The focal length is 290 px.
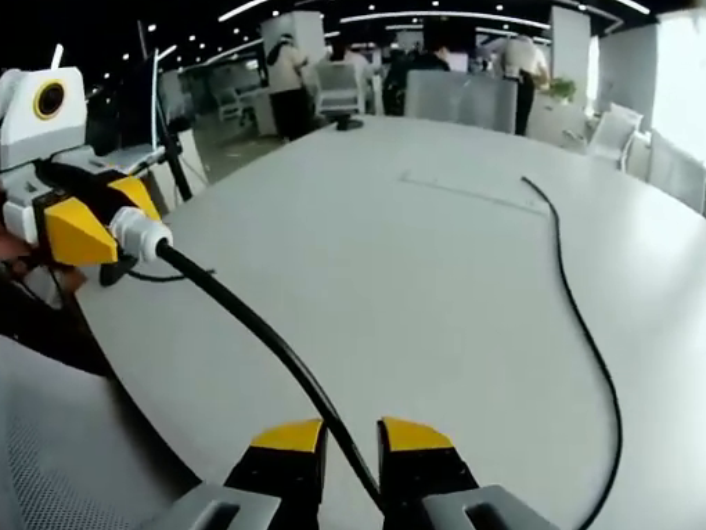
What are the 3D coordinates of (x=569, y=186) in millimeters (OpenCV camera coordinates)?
(529, -198, 553)

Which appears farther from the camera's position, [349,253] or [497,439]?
[349,253]

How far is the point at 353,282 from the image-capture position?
353mm

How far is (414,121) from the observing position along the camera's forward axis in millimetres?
1040

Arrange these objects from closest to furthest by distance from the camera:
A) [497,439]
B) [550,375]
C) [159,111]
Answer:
[497,439], [550,375], [159,111]

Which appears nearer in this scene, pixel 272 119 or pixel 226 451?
pixel 226 451

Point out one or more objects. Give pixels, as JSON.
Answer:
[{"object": "thin black cable", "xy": [248, 318]}]

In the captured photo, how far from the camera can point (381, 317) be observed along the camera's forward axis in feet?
1.01

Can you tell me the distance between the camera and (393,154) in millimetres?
710

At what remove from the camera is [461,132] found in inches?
34.97

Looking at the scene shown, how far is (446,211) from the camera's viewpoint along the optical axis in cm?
47.0

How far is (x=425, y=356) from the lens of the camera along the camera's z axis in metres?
0.27

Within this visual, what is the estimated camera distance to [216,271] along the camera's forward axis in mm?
393

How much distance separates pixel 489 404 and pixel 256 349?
9.25 inches

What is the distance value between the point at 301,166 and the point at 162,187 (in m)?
1.58

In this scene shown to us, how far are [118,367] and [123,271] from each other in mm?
225

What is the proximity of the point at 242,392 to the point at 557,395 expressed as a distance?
304 millimetres

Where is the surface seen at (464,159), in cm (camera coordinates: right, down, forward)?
(28.0, -26.5, 66.6)
